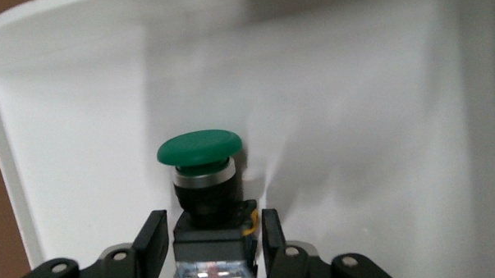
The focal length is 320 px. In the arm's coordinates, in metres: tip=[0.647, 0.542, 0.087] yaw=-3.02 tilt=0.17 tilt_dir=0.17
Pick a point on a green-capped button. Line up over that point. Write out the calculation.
Green-capped button: at (203, 173)
Where the gripper would land: (213, 225)
Offset right in the picture ≈ 0.000 m
Offset up in the picture ≈ 0.033 m
Picture right, in the arm's axes = (cos(yaw), sin(yaw)) = (cos(-3.02), sin(-3.02)) = (-0.993, -0.121)
Picture up, in the arm's axes = (-sin(yaw), cos(yaw)) = (0.121, -0.993)
Move = offset right × picture right + offset up × picture up = 0.000 × (-0.993, -0.121) + 0.033 × (0.121, -0.993) = (0.004, -0.033) m
Target = tip + move = (0.647, 0.542) + (0.004, -0.033) = (0.651, 0.509) m
Length of the move = √(0.004² + (-0.033)²) = 0.033 m
Lined up before moving (within 0.02 m)? 0.033 ≥ 0.02, so no
